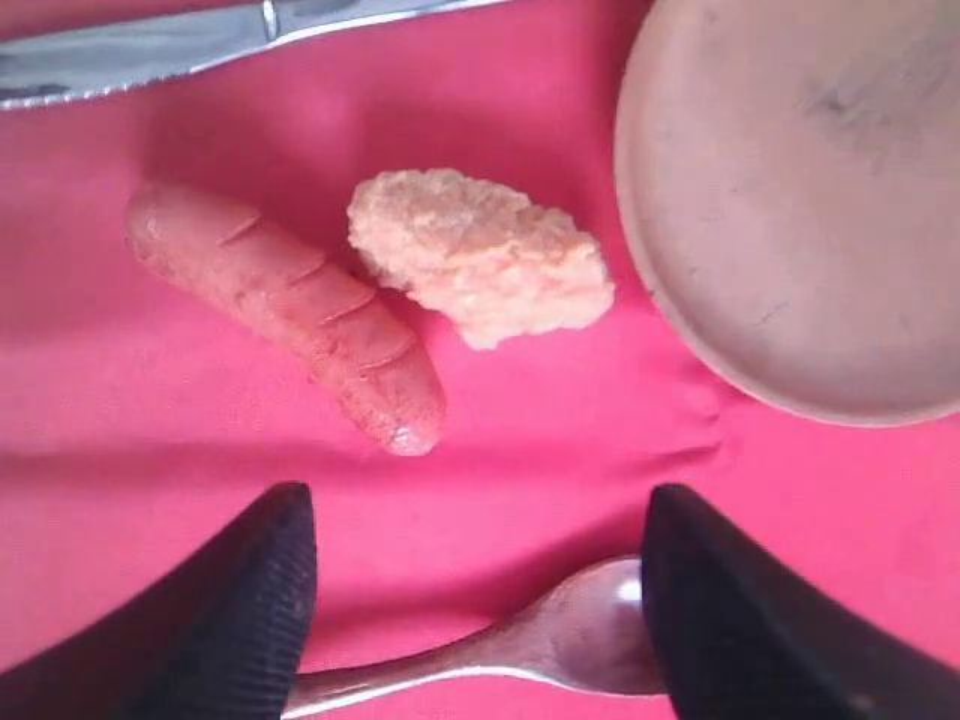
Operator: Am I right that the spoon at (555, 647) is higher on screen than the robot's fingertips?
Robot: No
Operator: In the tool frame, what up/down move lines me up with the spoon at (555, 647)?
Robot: 0.084 meters down
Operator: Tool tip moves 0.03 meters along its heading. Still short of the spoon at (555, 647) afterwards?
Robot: Yes
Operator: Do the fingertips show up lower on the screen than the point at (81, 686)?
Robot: No
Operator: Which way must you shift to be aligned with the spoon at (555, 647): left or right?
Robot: Right
